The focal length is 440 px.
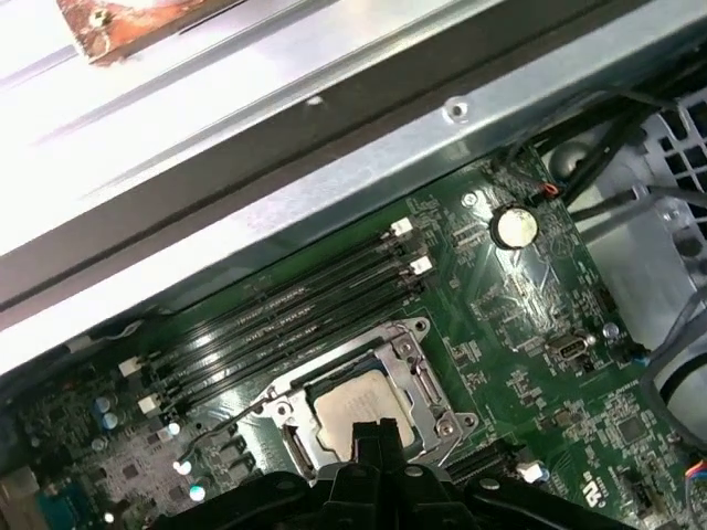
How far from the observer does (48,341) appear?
0.077m

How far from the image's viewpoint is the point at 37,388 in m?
0.223

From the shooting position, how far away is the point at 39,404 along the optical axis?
225mm

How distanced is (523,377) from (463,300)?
51mm

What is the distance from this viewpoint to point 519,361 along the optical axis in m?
0.227

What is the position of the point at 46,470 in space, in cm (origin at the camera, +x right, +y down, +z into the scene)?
(-14.6, 9.7, 20.8)

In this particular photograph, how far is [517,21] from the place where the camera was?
7.6 cm

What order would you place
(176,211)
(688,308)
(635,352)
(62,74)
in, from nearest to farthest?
(176,211), (688,308), (635,352), (62,74)

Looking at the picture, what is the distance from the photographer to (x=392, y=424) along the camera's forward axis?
0.150 metres

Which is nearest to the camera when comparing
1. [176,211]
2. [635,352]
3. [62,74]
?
[176,211]

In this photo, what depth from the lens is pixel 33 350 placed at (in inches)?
3.03

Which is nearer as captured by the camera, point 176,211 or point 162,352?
point 176,211

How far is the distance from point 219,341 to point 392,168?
0.174 metres

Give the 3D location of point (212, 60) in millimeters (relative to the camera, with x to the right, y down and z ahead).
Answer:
(-79, -120, 249)

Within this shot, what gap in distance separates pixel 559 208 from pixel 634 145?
0.066 metres

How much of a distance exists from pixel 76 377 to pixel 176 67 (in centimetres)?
17.7

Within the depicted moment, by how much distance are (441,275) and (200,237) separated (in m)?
0.167

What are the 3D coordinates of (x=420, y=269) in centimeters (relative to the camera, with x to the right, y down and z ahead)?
(3.3, 0.0, 20.9)

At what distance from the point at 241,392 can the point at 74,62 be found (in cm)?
20.8

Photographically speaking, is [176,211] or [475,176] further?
[475,176]

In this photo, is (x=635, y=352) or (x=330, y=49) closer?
(x=635, y=352)

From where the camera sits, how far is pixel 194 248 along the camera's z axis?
0.252 ft

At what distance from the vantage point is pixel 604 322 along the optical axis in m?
0.228
